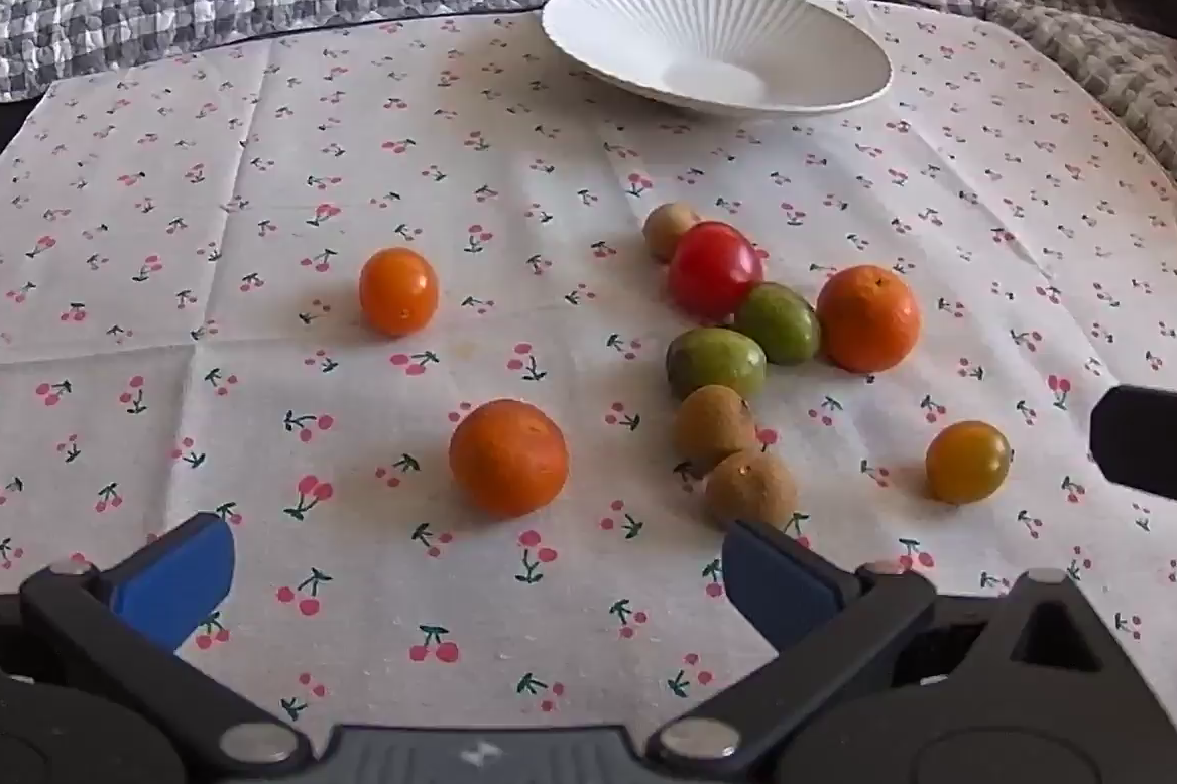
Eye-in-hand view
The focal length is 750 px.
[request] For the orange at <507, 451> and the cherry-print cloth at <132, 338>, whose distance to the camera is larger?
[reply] The cherry-print cloth
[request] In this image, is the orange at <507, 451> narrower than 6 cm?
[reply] Yes
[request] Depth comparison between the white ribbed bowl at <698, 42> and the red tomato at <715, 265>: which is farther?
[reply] The white ribbed bowl
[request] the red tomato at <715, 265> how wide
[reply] 3.3 cm
